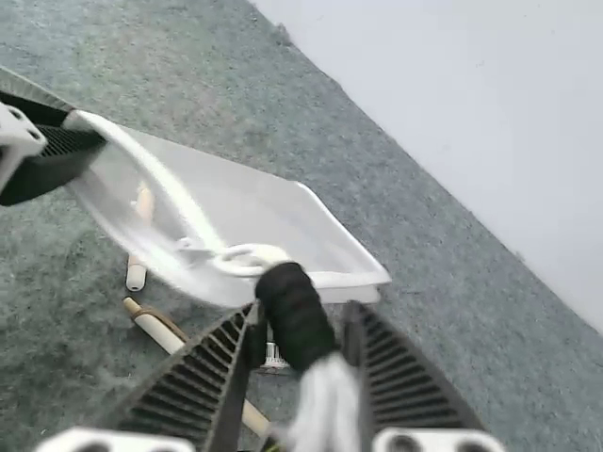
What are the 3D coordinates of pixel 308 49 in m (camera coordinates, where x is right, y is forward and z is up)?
(-0.002, 0.572, 0.238)

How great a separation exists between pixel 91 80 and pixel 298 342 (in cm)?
38.3

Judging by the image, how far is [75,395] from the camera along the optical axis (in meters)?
0.229

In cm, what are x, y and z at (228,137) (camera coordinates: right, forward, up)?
(-8.3, 43.3, 9.1)

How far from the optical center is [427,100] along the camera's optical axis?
49.3 cm

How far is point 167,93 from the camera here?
432 millimetres

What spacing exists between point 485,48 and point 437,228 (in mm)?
192

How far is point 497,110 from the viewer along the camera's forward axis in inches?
17.57

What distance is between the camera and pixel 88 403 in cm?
22.8

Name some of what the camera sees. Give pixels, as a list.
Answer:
- black-tipped marker [293,316]

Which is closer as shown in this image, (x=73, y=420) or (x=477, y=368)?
(x=73, y=420)

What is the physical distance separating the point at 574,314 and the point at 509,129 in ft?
0.751

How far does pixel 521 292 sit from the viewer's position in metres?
0.477

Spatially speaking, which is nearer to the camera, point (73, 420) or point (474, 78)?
point (73, 420)

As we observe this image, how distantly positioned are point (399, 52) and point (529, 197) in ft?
0.720

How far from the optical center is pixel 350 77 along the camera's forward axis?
54.7cm

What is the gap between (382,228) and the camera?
0.449 metres
